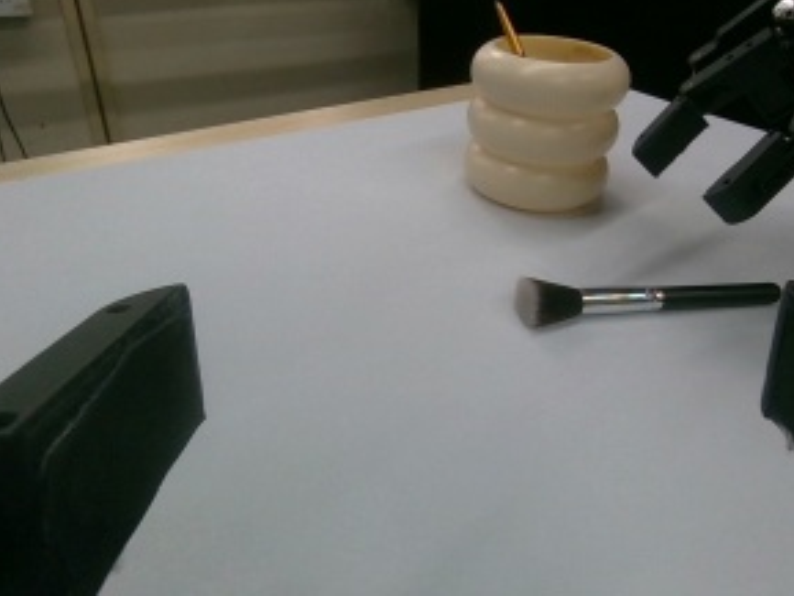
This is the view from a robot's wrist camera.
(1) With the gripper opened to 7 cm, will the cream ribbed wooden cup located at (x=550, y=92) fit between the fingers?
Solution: No.
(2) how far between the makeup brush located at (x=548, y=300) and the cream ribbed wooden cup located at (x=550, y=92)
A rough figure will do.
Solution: About 5 in.
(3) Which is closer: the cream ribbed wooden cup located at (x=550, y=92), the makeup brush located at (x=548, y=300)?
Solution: The makeup brush.
